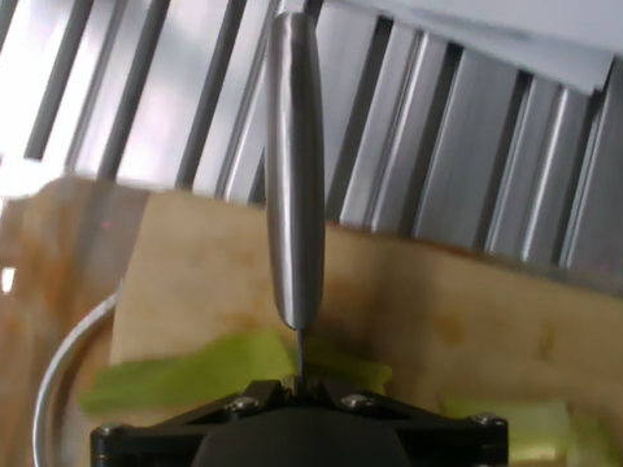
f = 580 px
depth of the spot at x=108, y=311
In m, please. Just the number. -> 0.295
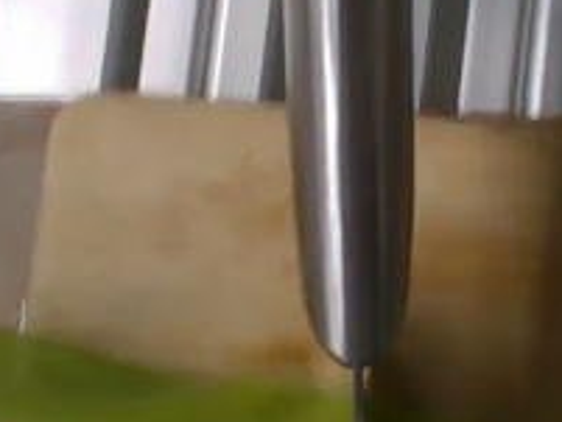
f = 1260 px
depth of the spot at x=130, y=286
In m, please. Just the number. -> 0.294
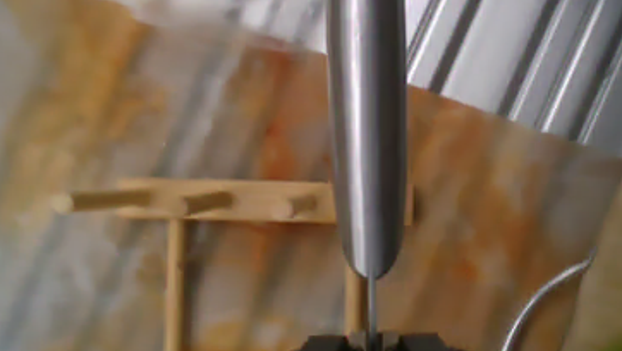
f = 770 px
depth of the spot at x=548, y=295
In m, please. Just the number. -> 0.385
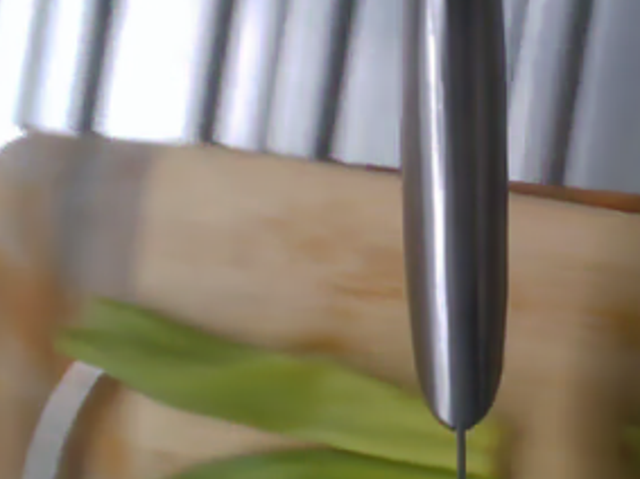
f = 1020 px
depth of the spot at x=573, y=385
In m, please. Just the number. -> 0.318
